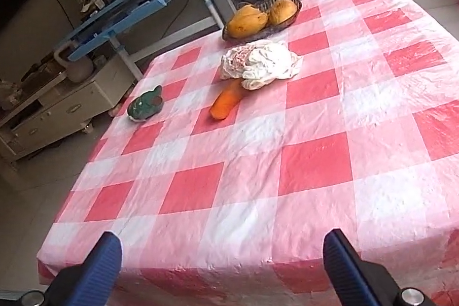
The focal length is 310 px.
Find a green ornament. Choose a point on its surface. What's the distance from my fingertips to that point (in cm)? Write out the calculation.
Where the fingertips would meet: at (224, 241), depth ≈ 12.9 cm
Green ornament: at (146, 104), depth ≈ 42.3 cm
Forward = object depth - fingertip depth = 42.3 - 12.9 = 29.4 cm
Right of the fingertips ≈ -10.6 cm
Down from the fingertips ≈ -10.7 cm
Distance = sqrt(forward^2 + right^2 + down^2) = sqrt(29.4^2 + (-10.6)^2 + (-10.7)^2) = 33.0 cm
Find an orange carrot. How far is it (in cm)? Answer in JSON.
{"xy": [225, 102], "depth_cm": 34.0}
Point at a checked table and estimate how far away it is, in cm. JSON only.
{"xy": [324, 145], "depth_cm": 23.6}
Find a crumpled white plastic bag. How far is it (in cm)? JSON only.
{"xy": [263, 66], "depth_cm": 31.9}
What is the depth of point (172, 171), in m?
0.31
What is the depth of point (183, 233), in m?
0.24
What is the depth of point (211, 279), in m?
0.21
